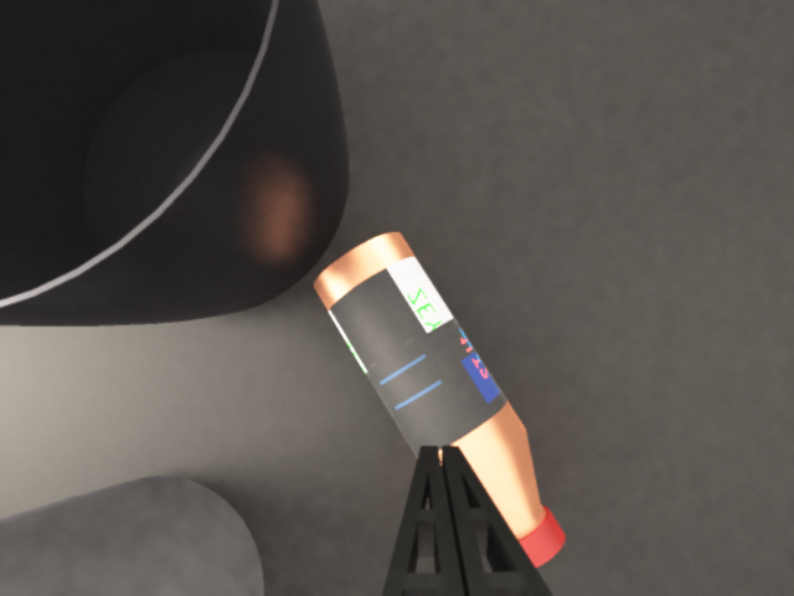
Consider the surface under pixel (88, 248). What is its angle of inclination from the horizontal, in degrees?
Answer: 81
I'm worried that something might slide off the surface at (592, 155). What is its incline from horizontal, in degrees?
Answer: 0
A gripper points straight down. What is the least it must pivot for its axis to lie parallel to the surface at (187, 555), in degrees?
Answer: 4
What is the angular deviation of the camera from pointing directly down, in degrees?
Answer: 7
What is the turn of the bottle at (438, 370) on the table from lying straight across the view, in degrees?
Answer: 58
